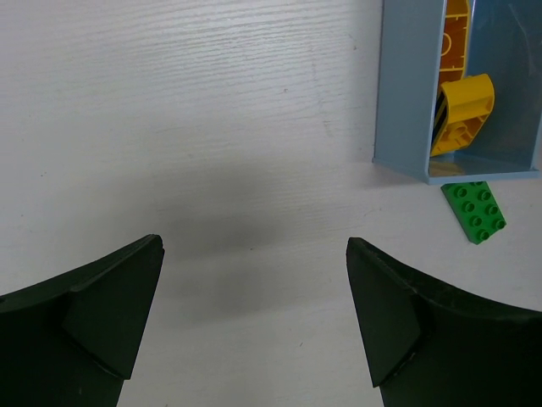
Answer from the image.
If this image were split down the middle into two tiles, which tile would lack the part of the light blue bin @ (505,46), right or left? left
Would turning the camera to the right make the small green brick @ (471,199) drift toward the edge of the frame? no
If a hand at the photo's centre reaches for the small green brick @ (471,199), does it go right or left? right
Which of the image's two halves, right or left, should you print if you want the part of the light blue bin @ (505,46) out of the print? left
